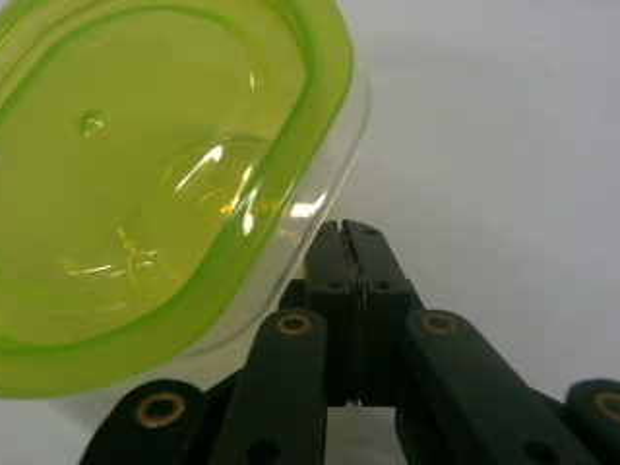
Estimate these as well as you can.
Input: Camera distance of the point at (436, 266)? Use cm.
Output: Maybe 12.3 cm.
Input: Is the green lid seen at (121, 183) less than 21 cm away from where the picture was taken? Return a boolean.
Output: True
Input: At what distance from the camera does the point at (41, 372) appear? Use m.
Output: Roughly 0.126 m.
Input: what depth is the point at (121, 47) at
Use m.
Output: Estimated at 0.179 m.
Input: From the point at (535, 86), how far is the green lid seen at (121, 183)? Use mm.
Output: About 149 mm apart.
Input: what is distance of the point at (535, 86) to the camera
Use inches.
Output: Close to 5.3 in.
